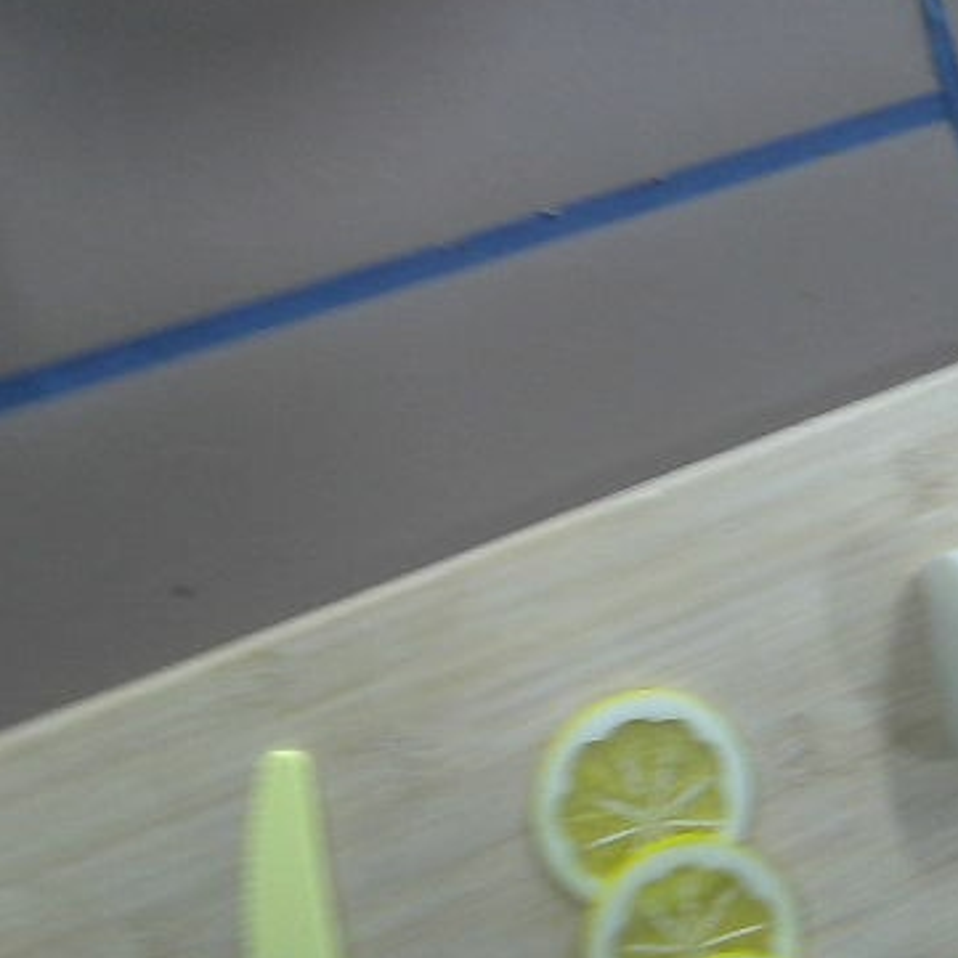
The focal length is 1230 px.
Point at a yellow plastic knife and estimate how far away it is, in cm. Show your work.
Position in the image: (295, 948)
Edge pixels: (245, 900), (331, 885)
Size in the image = sqrt((331 - 245)^2 + (900 - 885)^2) = 87 px
Physical size: about 2.0 cm
Distance from the camera = focal length * physical size / size in the image = 1230 * 2.0 / 87 = 28.3 cm
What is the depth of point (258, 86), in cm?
31.5
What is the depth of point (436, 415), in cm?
31.5
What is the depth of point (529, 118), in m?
0.323
